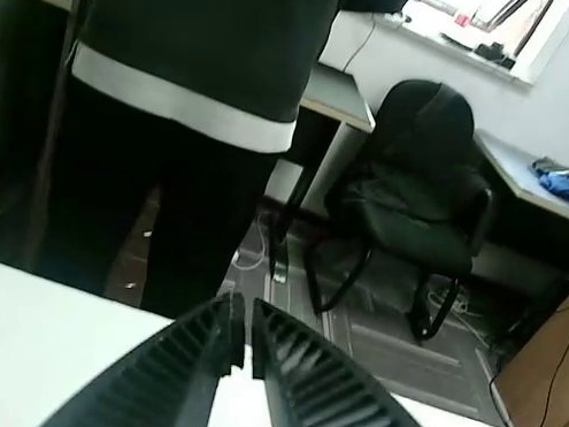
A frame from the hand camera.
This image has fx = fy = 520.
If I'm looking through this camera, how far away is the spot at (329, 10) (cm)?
74.2 centimetres.
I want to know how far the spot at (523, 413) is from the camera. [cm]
Its depth is about 179.7 centimetres.
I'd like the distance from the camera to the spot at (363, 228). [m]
About 1.836 metres.
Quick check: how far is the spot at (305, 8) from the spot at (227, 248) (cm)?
Roughly 46.3 centimetres.
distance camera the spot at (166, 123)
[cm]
Depth: 82.1 centimetres.
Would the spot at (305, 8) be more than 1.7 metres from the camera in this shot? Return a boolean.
False
